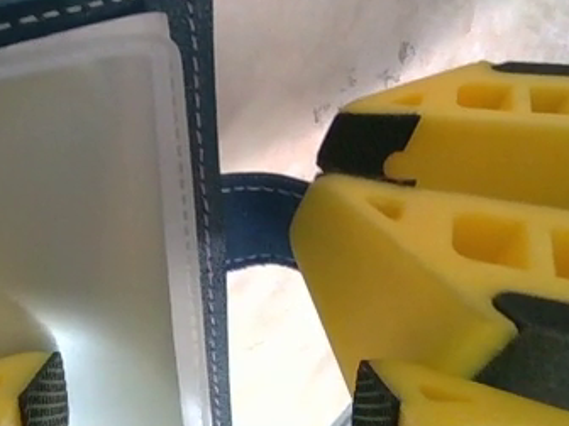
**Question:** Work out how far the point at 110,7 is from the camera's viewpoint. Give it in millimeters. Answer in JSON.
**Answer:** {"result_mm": 81}

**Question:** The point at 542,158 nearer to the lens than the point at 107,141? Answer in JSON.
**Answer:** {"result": false}

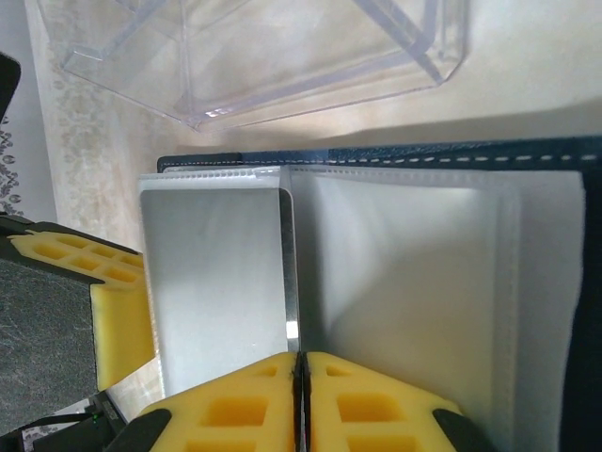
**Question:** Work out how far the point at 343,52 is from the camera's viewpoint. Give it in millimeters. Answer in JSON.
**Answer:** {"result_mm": 84}

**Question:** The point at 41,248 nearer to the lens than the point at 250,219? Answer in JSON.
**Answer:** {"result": false}

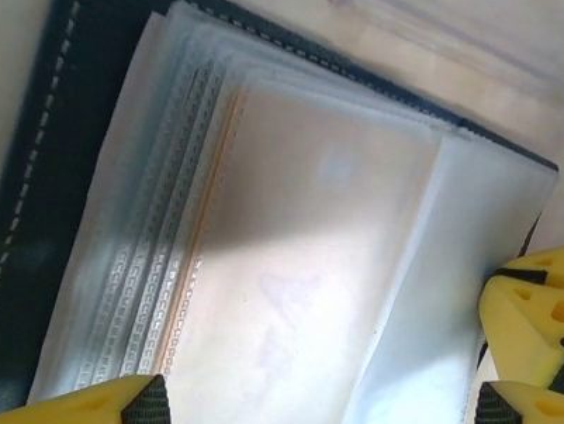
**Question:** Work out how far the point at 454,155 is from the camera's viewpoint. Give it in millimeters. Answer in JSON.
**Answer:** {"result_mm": 136}

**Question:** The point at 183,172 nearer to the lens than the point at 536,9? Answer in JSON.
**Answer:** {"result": true}

